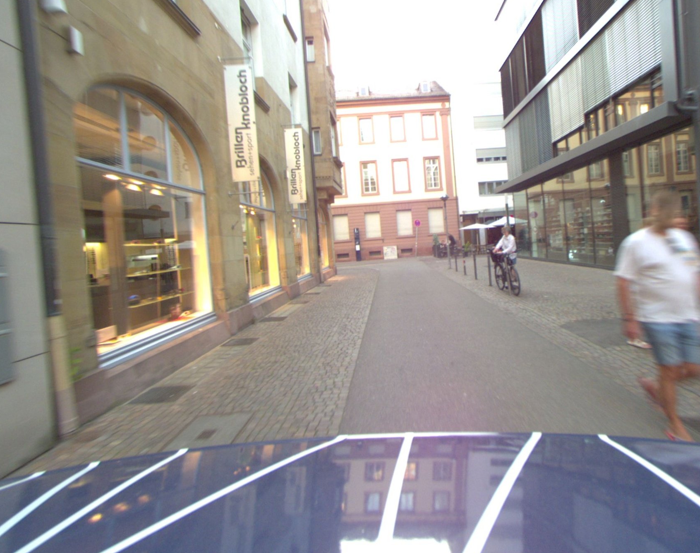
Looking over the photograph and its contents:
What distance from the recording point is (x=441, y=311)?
27.8 feet

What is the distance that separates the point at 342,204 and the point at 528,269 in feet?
65.2

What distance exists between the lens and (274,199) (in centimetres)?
1050

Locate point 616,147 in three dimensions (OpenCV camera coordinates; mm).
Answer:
(7573, -3645, 9354)

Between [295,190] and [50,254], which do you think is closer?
[50,254]

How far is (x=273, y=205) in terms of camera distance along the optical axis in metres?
10.6

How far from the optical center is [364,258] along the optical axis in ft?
106

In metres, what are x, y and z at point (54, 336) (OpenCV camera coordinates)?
(-2.47, 0.49, 3.75)

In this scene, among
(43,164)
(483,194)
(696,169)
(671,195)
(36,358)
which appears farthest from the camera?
(483,194)

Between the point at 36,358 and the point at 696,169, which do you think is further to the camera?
the point at 696,169

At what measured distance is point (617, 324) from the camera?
2.65 m

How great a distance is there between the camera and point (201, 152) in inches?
256

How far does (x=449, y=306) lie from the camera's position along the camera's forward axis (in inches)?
356

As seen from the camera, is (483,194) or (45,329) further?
(483,194)

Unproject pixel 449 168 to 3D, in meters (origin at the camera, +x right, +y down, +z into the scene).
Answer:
(8.59, -9.28, 30.70)

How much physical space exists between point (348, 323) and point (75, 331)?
4.75m

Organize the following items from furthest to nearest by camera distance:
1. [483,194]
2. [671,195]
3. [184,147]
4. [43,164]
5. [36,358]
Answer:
[483,194] > [671,195] > [184,147] > [43,164] > [36,358]

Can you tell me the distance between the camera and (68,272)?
12.9ft

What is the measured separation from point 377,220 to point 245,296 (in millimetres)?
25173

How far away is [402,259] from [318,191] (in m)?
15.9

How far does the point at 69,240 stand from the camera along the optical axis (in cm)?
399

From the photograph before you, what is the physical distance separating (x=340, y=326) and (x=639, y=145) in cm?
927

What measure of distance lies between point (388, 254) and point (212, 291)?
25.6 meters
